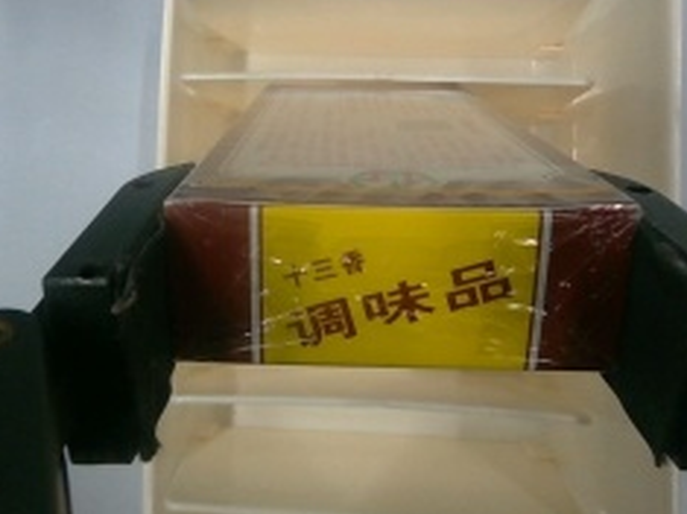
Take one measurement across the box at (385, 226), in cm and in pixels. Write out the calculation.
Physical size ≈ 5.8 cm
Endpoints: (167, 221), (632, 232)
Size in pixels = √((632 - 167)² + (232 - 221)²) = 465 px
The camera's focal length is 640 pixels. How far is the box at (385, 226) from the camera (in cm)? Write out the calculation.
Distance = focal length · physical size / size in pixels = 640 · 5.8 / 465 = 8.0 cm
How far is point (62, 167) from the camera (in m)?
0.263
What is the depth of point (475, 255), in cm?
7.8
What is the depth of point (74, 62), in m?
0.265
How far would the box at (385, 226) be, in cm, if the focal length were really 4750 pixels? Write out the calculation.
Distance = focal length · physical size / size in pixels = 4750 · 5.8 / 465 = 59.2 cm
